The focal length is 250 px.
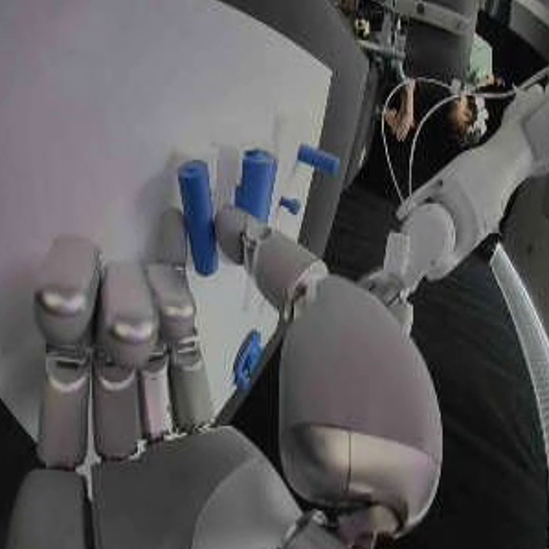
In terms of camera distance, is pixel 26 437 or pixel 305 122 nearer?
pixel 26 437

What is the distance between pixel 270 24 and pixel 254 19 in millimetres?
24

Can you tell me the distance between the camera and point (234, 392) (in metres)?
0.376

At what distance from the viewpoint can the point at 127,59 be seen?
0.235 ft

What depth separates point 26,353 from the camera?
0.213 feet

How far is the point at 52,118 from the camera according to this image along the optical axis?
0.054 meters

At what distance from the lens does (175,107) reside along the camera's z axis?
10.2 cm

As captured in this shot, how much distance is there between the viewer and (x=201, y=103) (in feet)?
0.380

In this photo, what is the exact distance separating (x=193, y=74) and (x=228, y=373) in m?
0.287

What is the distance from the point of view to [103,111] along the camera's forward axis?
0.071 meters

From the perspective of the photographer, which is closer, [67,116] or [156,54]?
[67,116]

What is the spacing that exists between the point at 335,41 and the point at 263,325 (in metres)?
0.346

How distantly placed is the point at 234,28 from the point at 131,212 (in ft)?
0.342

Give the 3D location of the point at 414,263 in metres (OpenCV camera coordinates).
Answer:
(0.217, -0.015, 0.359)

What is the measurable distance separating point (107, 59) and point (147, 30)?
0.072 ft

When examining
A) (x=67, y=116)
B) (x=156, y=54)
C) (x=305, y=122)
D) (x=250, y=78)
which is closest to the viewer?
(x=67, y=116)

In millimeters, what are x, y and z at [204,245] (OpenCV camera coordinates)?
(-38, -13, 133)

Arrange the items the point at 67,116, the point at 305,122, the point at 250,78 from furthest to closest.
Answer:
the point at 305,122
the point at 250,78
the point at 67,116

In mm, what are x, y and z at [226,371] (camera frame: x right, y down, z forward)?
(-60, 103, 310)

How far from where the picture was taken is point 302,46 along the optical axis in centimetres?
20.3

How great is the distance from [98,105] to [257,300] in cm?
26.4

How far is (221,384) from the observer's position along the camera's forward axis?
1.002 feet

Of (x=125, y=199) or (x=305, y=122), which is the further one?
(x=305, y=122)
